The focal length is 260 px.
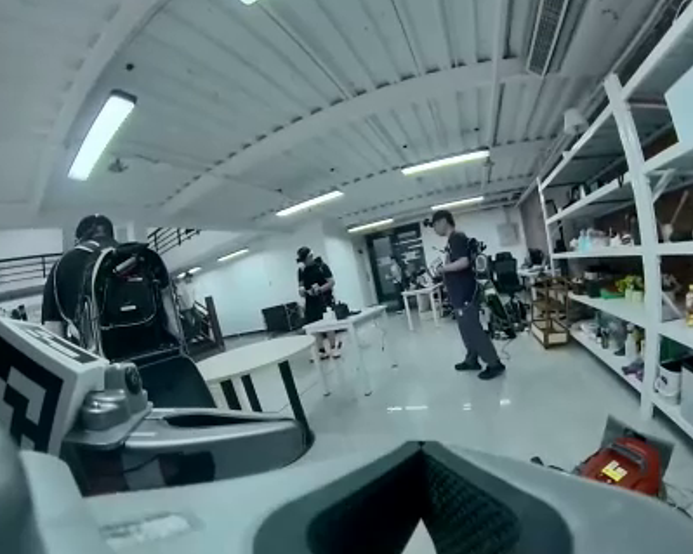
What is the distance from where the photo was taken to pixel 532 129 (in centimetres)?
292.3

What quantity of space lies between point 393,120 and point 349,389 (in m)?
3.045

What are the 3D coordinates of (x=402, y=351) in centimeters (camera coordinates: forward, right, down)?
(344.2, 73.9, 102.9)

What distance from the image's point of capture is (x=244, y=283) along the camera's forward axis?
215.68 inches

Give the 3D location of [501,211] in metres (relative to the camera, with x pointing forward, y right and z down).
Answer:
(4.587, 3.002, -1.423)

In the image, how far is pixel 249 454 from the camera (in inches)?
5.20

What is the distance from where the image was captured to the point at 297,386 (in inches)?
120.22

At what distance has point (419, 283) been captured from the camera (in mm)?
4518

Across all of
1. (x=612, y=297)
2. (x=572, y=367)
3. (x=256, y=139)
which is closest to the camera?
(x=612, y=297)

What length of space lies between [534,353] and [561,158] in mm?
3163

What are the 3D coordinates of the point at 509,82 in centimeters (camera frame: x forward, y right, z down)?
(208.2, 152.3, -211.5)

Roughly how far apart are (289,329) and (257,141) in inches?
132.82

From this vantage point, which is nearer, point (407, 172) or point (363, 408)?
point (363, 408)

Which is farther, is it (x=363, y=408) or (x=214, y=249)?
(x=214, y=249)

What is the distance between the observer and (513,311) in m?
3.196

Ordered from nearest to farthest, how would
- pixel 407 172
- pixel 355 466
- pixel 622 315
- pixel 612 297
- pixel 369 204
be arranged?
pixel 355 466, pixel 622 315, pixel 612 297, pixel 407 172, pixel 369 204

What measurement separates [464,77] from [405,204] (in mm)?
3127

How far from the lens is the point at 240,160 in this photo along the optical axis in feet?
10.323

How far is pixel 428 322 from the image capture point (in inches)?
189.46

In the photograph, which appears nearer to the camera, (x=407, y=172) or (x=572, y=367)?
(x=572, y=367)

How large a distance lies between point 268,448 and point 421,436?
1685mm

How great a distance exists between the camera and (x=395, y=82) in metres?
2.234

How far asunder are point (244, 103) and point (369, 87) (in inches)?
45.91
